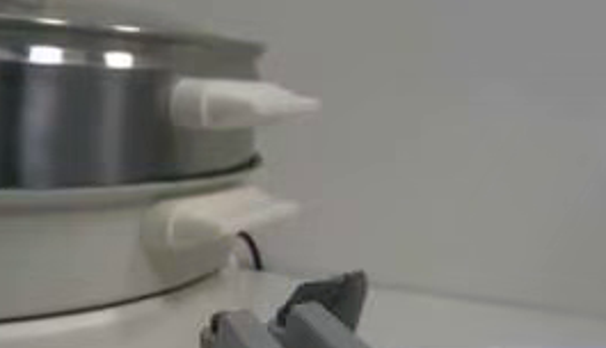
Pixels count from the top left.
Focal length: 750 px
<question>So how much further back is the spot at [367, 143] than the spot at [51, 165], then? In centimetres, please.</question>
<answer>Around 37.7 cm</answer>
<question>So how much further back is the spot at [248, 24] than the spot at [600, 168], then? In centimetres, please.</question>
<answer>Around 12.6 cm</answer>
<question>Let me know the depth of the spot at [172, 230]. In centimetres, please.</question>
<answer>Around 38.8 cm</answer>
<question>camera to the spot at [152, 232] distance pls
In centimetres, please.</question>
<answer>Around 38.9 cm</answer>
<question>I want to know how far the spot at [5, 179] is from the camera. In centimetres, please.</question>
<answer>Around 35.0 cm</answer>
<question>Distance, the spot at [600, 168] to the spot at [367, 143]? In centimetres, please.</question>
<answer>Around 22.4 cm</answer>
